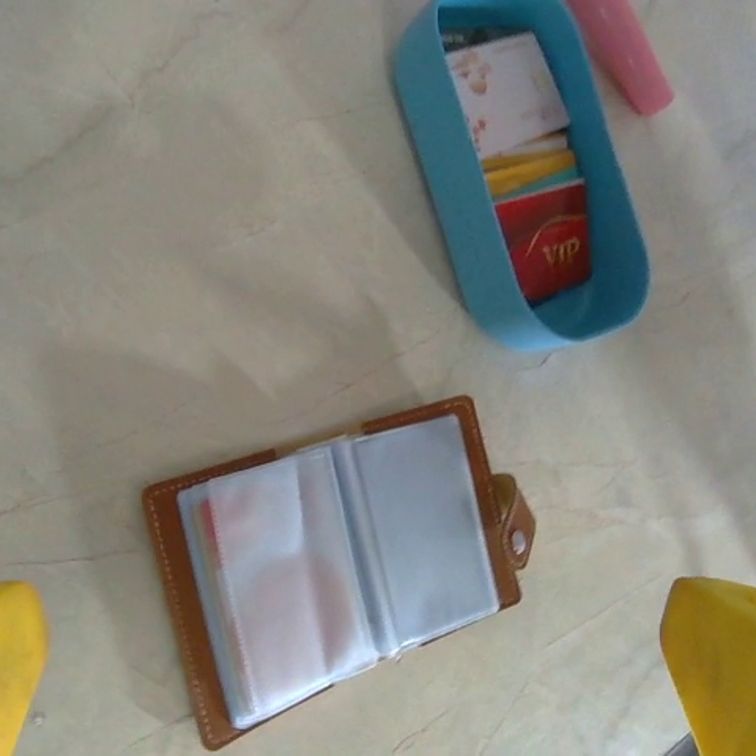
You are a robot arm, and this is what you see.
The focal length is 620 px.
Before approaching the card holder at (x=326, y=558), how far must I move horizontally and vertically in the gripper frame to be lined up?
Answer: You'd move 0.9 cm to the left and 10.8 cm down.
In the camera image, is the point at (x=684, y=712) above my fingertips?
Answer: No.
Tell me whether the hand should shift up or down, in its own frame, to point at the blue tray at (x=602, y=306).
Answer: To aim directly at the blue tray at (x=602, y=306), the end effector must shift, in its own frame, down.
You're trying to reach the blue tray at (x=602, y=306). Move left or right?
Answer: Right, judging by the image.
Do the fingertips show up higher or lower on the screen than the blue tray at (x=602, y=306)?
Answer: The fingertips are lower in the picture.
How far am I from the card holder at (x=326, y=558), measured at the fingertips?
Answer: Distance is 17.1 cm.
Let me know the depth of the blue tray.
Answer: The blue tray sits about 34.6 cm away.
